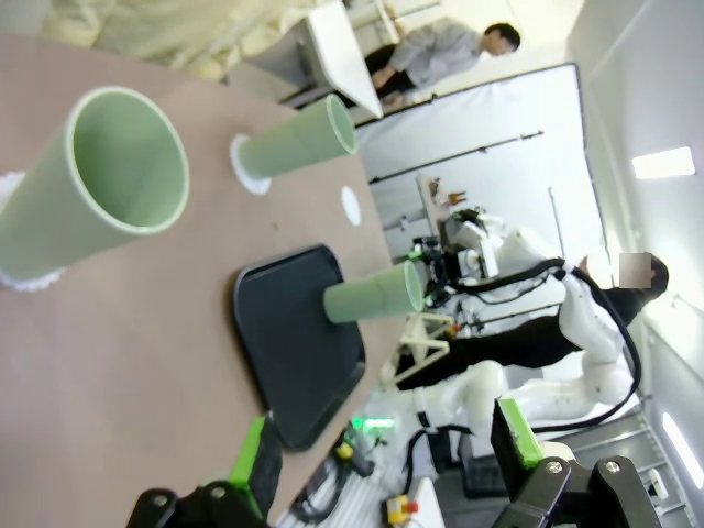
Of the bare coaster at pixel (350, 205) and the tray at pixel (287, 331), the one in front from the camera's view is the tray.
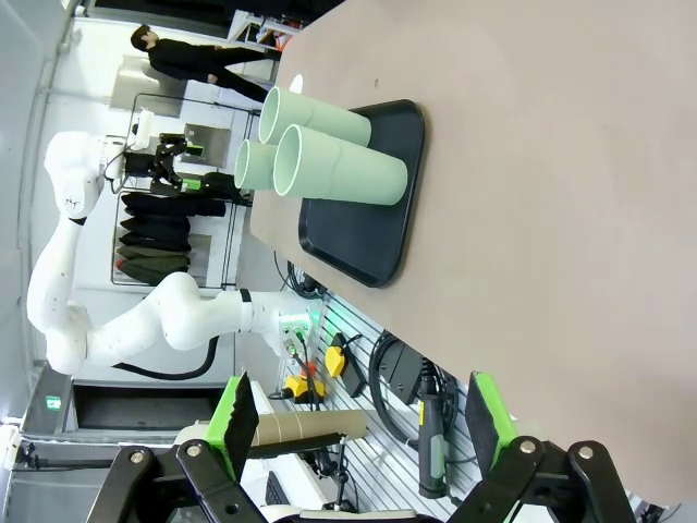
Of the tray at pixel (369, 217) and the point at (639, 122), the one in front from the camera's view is the point at (639, 122).
